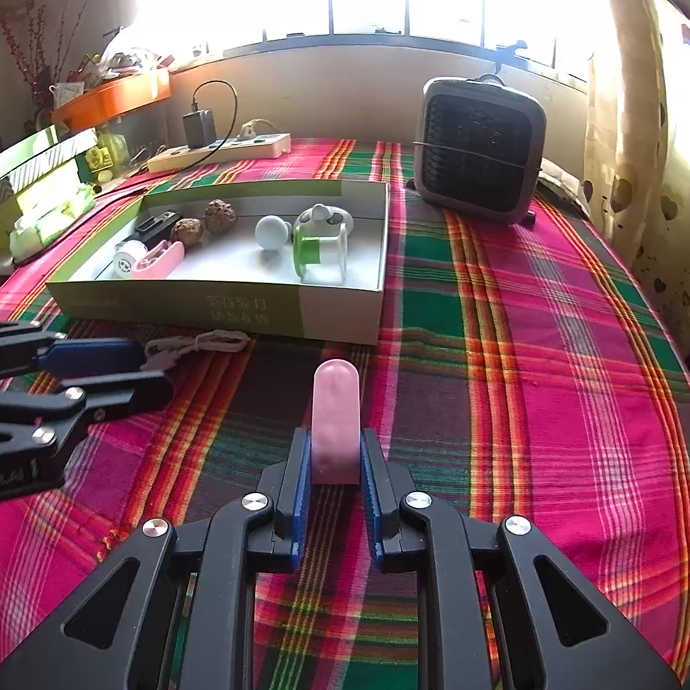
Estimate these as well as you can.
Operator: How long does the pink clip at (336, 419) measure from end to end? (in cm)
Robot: Around 4.9 centimeters.
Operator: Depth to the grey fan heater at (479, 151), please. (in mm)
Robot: Around 216 millimeters.
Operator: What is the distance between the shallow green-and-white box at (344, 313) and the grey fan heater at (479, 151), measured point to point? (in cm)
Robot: Around 20.4 centimeters.
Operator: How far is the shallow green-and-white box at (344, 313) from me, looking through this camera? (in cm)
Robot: Around 15.3 centimeters.
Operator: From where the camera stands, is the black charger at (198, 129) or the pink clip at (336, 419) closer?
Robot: The pink clip.
